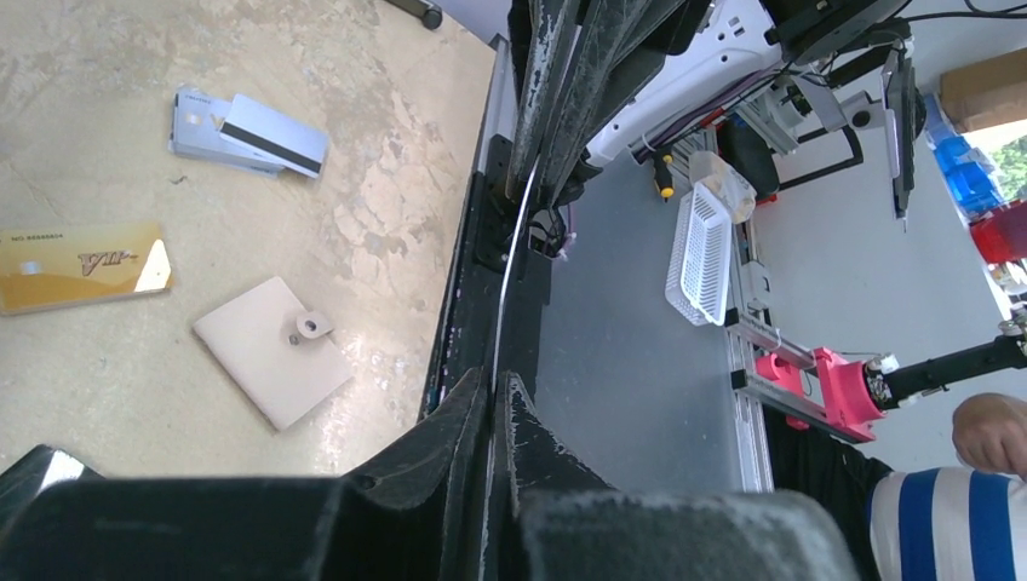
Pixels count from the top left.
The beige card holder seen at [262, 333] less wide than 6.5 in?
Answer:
yep
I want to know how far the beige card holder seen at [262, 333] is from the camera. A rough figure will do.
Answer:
41 cm from the camera.
